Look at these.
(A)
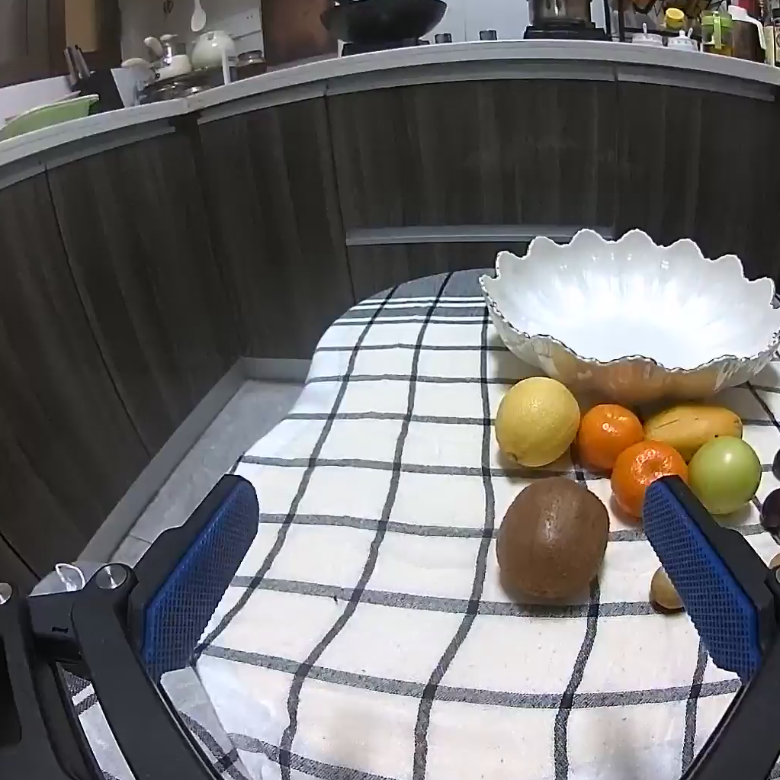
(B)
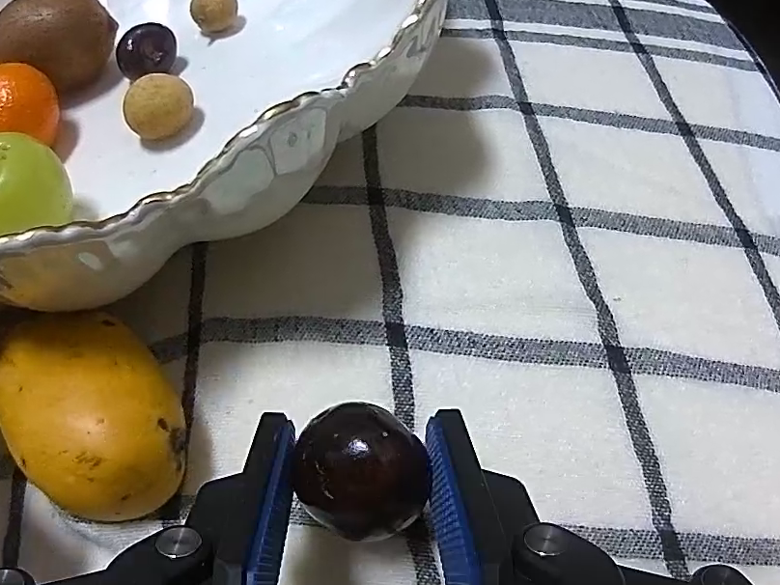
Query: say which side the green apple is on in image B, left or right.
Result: left
